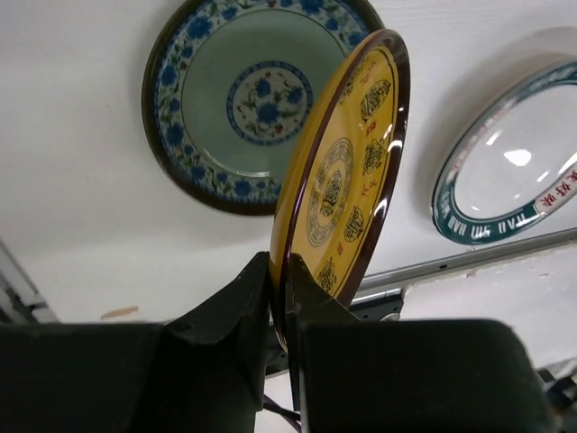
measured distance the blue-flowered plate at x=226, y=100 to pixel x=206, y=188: 5.8 cm.
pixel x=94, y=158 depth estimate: 20.8 cm.
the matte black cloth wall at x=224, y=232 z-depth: No matte black cloth wall in view.
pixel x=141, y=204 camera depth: 23.8 cm.
